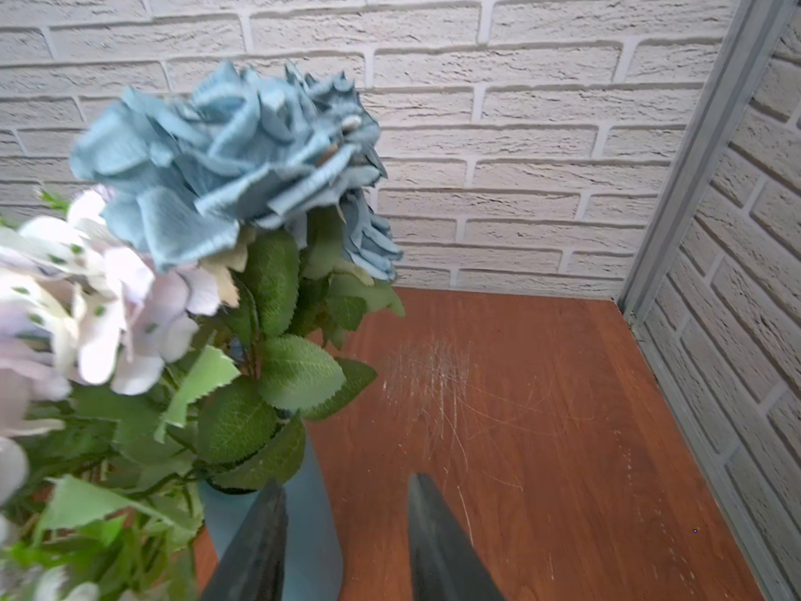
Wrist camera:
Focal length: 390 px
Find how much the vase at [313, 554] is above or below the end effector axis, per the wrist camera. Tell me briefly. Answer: Offset is 23 centimeters down.
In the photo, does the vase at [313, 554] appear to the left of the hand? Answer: Yes.
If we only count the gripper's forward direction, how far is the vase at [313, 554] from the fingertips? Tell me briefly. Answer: Estimated 12 centimeters.
